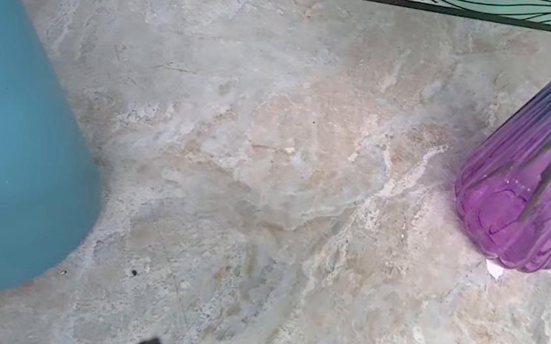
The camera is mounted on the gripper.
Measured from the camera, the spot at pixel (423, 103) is 42 centimeters away.
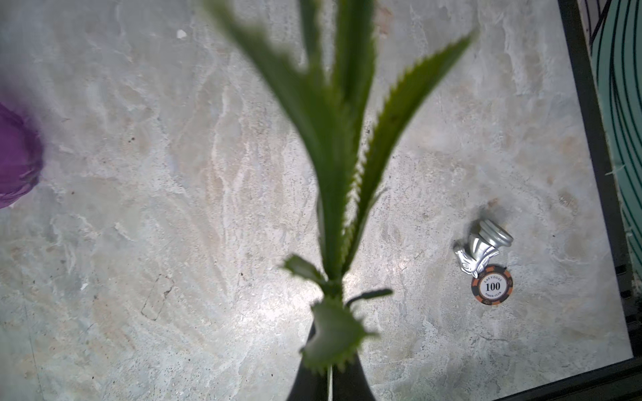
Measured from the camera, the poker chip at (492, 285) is 24 centimeters away.
